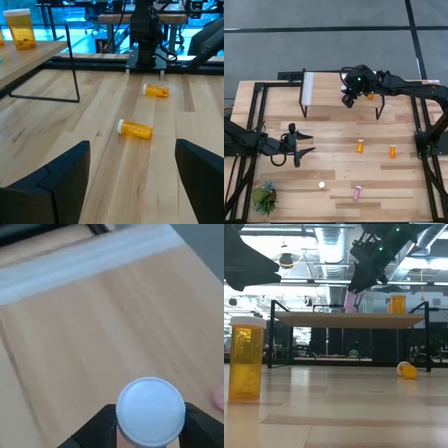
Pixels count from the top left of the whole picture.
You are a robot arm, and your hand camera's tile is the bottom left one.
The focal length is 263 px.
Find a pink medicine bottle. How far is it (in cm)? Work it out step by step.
Pixel: (150, 412)
Edges: (116, 414), (184, 414)
Size in the image = 184 - 116 = 68 px
True size ≈ 2.5 cm
Distance = focal length · true size / size in the image = 263 · 2.5 / 68 = 9.7 cm
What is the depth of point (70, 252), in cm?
25.7
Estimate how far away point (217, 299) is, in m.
0.234
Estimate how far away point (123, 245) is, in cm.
26.3
